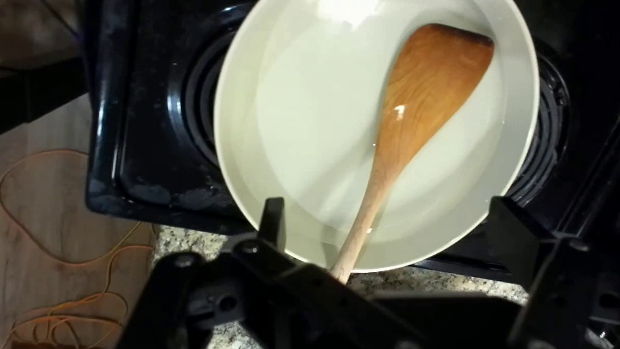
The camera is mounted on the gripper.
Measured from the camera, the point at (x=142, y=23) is 323 millimetres away.
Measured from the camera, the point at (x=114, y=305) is 1503 millimetres away.
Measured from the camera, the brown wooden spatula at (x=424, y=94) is 350 millimetres away.
